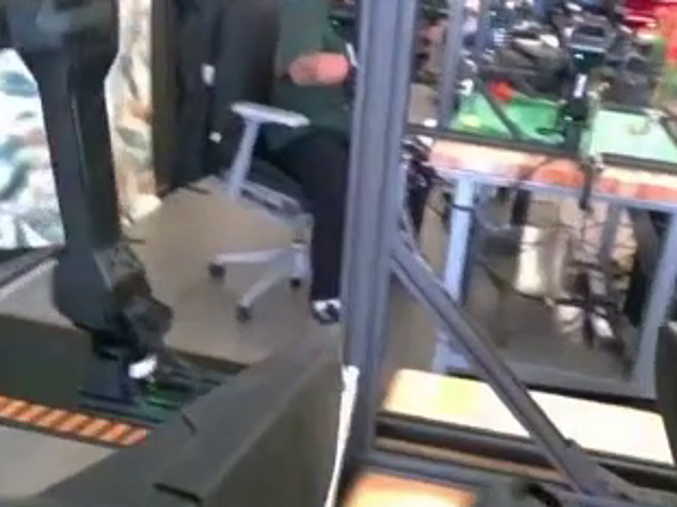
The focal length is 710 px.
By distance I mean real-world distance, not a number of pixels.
What's the straight distance from the spot at (253, 353) over to the spot at (628, 307)? -> Somewhere around 1.25 m.
What's the straight distance from the spot at (44, 168) over to the spot at (519, 109)? -> Somewhere around 1.84 m.
What's the straight distance from the spot at (447, 233) over to the spot at (567, 146)? -> Somewhere around 0.41 m.
Distance from camera: which is greater, the spot at (253, 353) or the spot at (519, 109)? -> It would be the spot at (253, 353).
What's the depth of the spot at (447, 233) in this frame? -> Close to 1.97 m.
is the spot at (44, 168) more distant from the lens than the spot at (628, 307)
(yes/no) -> yes
Quick one: the spot at (214, 431) nearer the lens than the spot at (567, 146)? (yes/no) -> yes
